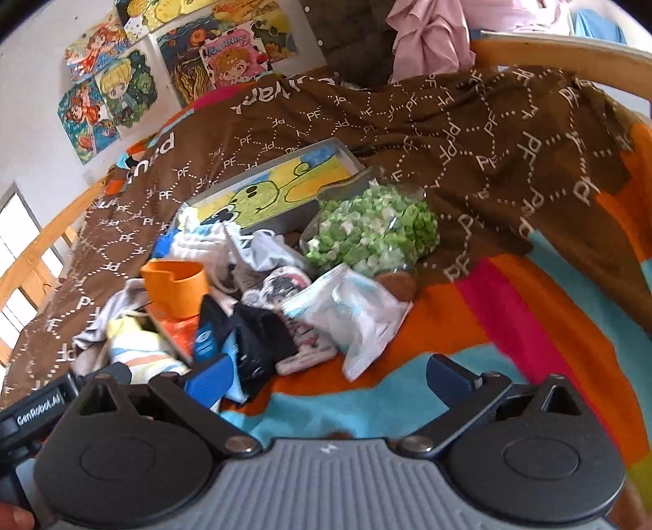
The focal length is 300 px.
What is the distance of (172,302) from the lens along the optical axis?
0.271m

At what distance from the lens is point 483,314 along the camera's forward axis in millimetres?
216

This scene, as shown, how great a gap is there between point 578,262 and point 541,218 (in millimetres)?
79

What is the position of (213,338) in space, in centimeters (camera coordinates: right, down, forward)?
(-9.5, 4.5, 23.1)

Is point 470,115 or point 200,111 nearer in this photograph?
point 470,115

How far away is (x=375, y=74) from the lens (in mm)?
699

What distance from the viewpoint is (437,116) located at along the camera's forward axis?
0.404m

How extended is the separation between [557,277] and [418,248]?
5.43 inches

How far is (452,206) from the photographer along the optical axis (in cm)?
30.7

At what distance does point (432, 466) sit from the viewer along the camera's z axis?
4.9 cm

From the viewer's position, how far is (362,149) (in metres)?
0.507

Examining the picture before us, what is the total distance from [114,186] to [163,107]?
0.418 metres

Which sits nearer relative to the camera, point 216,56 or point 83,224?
point 83,224

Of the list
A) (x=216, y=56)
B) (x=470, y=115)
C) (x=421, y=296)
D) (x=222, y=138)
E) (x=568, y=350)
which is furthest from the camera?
(x=216, y=56)

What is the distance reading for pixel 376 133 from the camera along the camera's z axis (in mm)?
536

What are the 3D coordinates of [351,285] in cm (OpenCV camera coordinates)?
(1.6, 0.2, 23.3)

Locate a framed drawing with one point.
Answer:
(281, 192)

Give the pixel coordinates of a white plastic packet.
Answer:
[355, 314]

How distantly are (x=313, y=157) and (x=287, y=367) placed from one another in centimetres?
45.6
